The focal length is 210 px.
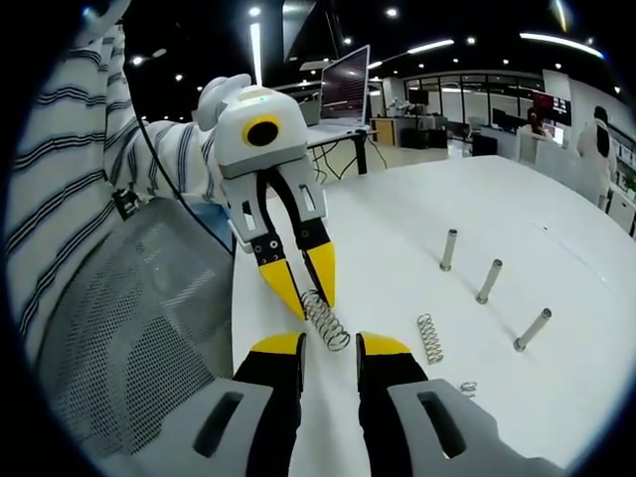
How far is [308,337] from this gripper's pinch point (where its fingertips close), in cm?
9.0

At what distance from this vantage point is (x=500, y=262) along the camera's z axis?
162 mm

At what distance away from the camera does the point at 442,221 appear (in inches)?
13.56

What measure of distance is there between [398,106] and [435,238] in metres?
5.497

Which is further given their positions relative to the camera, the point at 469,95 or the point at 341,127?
the point at 469,95

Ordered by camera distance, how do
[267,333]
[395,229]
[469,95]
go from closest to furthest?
[267,333]
[395,229]
[469,95]

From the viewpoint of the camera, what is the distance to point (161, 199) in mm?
250

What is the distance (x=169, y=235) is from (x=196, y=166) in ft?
0.389

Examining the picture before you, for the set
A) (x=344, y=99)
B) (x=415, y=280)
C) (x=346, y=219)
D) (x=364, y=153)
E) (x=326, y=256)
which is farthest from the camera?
(x=364, y=153)

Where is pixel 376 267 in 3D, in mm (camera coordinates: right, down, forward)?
(67, 34, 277)

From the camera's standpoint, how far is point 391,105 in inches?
176.04

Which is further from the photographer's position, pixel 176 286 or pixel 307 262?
pixel 176 286

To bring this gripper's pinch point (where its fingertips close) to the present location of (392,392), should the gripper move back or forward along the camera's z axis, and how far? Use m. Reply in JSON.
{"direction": "back", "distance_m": 0.070}

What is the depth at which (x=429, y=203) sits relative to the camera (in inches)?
15.98

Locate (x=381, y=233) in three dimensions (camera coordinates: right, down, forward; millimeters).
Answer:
(91, -16, 344)

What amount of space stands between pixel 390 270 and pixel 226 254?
0.909 feet

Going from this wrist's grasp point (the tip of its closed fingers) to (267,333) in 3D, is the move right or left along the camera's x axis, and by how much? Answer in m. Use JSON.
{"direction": "left", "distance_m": 0.070}

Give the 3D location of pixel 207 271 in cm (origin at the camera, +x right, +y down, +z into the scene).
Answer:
(-19.0, 4.6, 29.5)

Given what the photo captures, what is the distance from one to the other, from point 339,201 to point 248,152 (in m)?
0.348

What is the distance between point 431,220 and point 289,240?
0.856ft

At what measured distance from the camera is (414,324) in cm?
19.4

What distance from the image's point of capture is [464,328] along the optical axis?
17.3 centimetres

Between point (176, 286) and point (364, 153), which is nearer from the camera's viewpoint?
point (176, 286)

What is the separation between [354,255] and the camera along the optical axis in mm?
306

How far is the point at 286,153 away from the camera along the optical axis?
159 mm

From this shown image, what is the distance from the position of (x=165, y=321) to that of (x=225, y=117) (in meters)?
0.222

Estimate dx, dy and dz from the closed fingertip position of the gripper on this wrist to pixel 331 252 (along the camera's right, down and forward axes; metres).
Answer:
(0.000, -0.054, 0.030)
